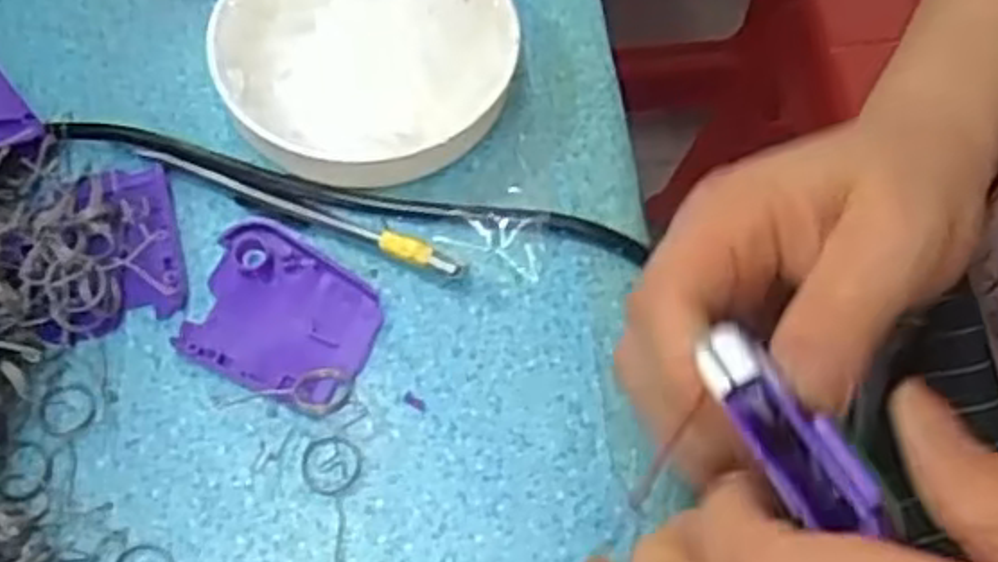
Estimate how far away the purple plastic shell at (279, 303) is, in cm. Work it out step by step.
Edges: (209, 282), (369, 358)
True size ≈ 5.8 cm
Size in pixels = √((369 - 209)² + (358 - 282)²) = 177 px
Focal length ≈ 1020 px
Distance from the camera = focal length × true size / size in pixels = 1020 × 5.8 / 177 = 33.4 cm
